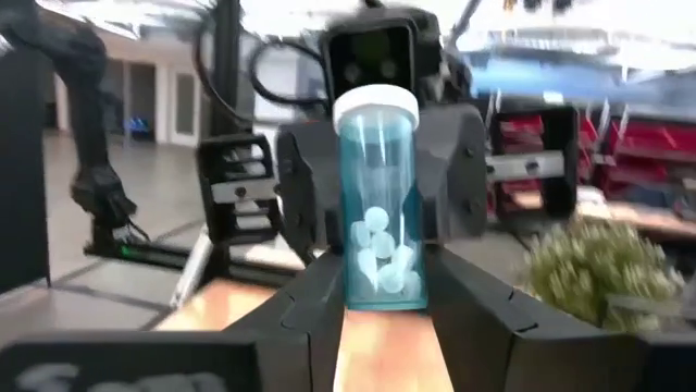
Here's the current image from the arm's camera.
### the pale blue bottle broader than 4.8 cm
no

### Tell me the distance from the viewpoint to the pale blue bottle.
approx. 10.7 cm

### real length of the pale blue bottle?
approx. 6.6 cm

